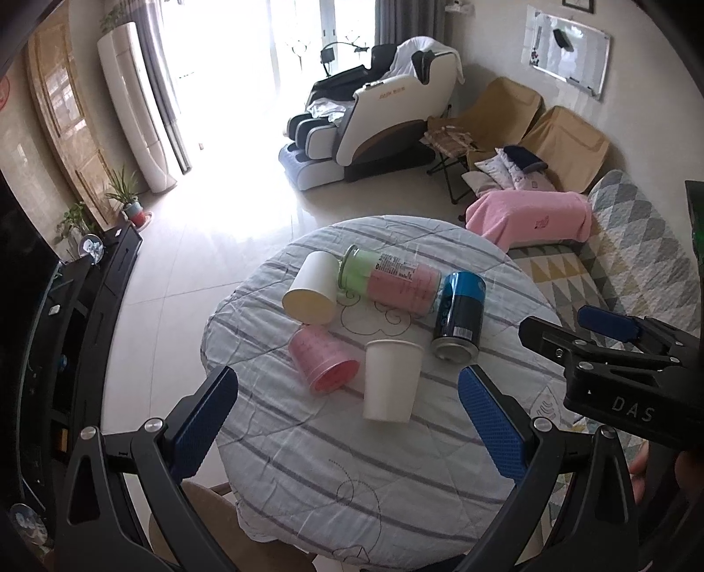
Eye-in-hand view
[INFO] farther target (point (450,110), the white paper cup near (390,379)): point (450,110)
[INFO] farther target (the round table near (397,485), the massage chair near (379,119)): massage chair
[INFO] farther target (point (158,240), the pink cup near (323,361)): point (158,240)
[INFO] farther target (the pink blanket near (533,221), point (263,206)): point (263,206)
